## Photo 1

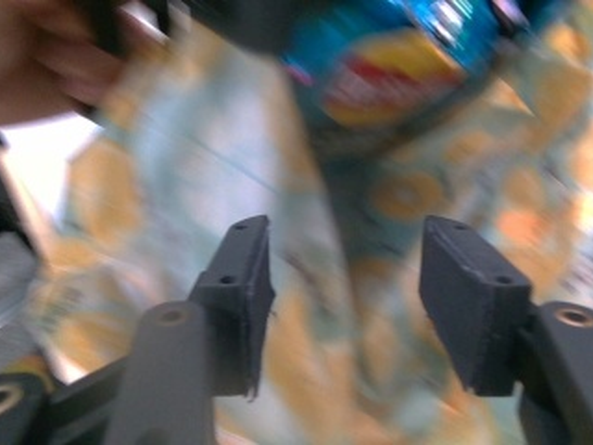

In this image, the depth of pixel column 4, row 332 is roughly 118 centimeters.
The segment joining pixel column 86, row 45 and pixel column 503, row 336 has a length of 18 centimeters.
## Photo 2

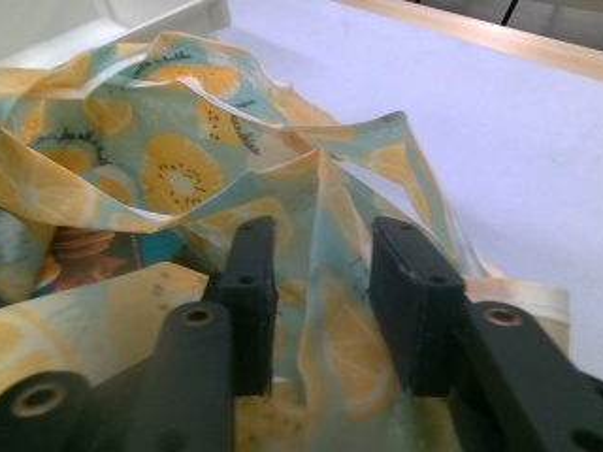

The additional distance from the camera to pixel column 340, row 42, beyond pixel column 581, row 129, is 11 centimeters.
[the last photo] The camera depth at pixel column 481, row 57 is 33 centimeters.
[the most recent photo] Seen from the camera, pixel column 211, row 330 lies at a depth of 6 centimeters.
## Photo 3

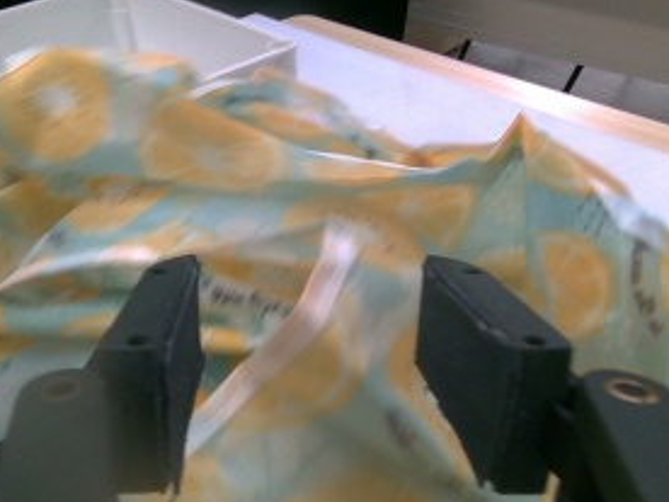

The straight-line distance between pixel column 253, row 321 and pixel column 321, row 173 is 5 centimeters.
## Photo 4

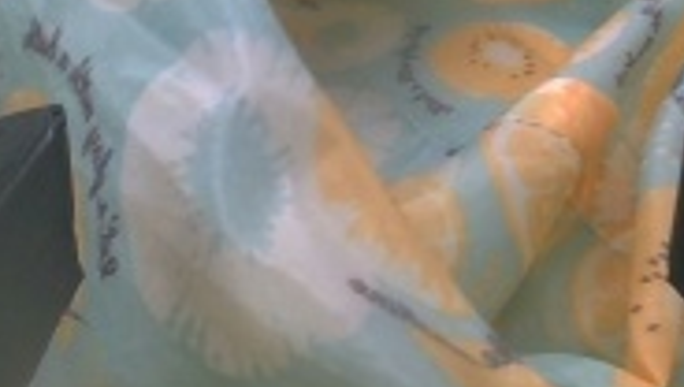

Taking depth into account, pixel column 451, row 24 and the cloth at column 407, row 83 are 3 centimeters apart.
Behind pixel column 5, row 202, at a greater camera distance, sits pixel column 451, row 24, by 19 centimeters.
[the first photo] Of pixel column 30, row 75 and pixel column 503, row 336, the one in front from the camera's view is pixel column 503, row 336.
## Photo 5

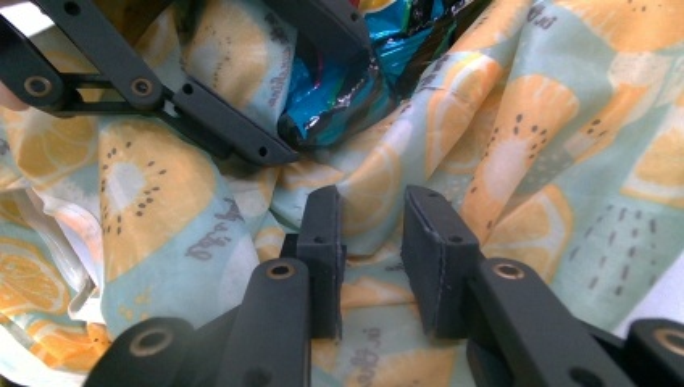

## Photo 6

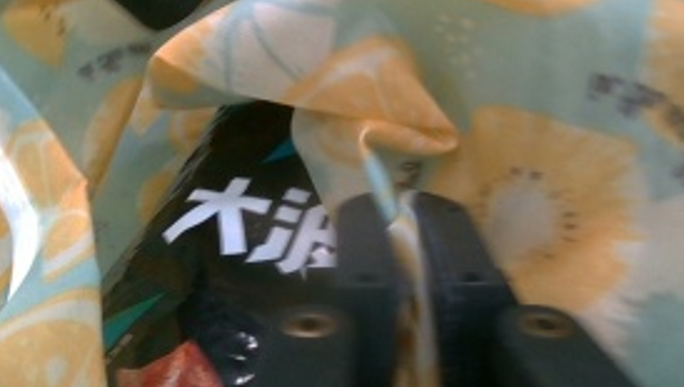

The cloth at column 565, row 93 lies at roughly 11 centimeters from the camera.
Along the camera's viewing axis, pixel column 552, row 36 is 10 centimeters out.
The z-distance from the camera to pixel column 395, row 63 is 11 centimeters.
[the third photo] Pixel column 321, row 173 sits 17 centimeters from the camera.
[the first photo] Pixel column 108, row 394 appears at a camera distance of 6 centimeters.
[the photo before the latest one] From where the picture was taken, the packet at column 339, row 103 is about 13 centimeters away.
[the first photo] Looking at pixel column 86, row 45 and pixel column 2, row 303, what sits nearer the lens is pixel column 86, row 45.
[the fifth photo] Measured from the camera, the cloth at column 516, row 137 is 12 centimeters away.
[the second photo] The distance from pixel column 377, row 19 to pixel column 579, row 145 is 22 centimeters.
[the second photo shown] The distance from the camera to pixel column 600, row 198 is 22 centimeters.
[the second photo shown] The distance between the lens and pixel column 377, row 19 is 39 centimeters.
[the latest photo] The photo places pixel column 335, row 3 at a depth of 10 centimeters.
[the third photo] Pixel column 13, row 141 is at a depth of 18 centimeters.
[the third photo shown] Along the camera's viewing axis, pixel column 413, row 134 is 41 centimeters out.
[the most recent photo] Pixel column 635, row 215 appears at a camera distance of 11 centimeters.
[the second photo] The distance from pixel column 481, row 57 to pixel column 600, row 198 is 16 centimeters.
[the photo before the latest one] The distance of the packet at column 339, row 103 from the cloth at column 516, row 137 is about 6 centimeters.
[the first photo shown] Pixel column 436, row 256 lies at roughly 9 centimeters from the camera.
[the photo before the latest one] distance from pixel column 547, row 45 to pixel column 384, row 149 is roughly 7 centimeters
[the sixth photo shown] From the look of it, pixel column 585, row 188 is 11 centimeters from the camera.
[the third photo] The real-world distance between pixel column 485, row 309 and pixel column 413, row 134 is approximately 34 centimeters.
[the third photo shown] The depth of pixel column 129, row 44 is 52 centimeters.
